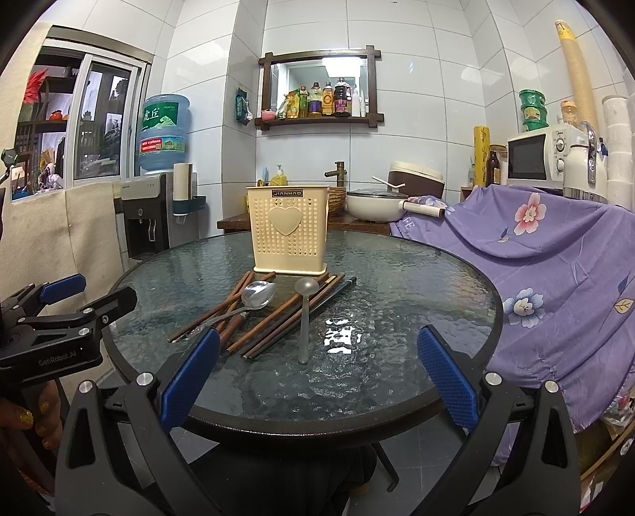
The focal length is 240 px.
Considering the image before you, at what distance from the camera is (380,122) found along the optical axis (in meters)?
1.258

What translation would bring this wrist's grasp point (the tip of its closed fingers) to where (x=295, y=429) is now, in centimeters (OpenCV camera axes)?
(-1.6, 8.4, 0.9)

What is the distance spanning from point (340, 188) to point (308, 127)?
1.782ft

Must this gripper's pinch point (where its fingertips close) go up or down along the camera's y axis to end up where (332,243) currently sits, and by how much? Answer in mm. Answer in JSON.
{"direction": "up", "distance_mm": 72}

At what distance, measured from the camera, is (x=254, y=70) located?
3.940ft

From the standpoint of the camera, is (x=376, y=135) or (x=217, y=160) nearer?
(x=217, y=160)

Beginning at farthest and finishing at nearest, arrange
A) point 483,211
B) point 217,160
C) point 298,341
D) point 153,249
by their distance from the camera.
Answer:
point 217,160, point 153,249, point 483,211, point 298,341

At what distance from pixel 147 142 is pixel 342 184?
106.7cm

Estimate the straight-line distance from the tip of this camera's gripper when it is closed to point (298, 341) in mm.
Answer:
133

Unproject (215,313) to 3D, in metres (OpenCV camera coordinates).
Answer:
(-0.128, 0.072, 0.283)

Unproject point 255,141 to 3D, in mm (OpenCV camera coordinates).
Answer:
(-391, -731, 1403)

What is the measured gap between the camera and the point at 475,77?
1.014 m

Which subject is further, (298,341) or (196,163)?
(196,163)

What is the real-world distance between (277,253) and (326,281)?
0.106 meters

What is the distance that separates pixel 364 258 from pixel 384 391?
388 mm

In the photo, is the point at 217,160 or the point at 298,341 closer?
the point at 298,341

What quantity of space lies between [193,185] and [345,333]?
1.159 meters

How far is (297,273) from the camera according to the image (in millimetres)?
437

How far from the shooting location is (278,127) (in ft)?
4.496

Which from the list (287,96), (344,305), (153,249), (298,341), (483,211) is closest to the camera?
(298,341)

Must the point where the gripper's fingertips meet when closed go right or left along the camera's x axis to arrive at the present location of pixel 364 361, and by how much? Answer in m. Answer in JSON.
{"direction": "right", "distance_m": 0.044}

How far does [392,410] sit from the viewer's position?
0.505 feet

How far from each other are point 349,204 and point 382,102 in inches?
29.54

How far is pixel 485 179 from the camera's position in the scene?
3.402ft

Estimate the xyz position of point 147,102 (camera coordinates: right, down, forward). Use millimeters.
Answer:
(-824, -751, 796)

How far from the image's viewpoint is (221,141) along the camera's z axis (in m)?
1.052

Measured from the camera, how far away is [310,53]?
1.143 m
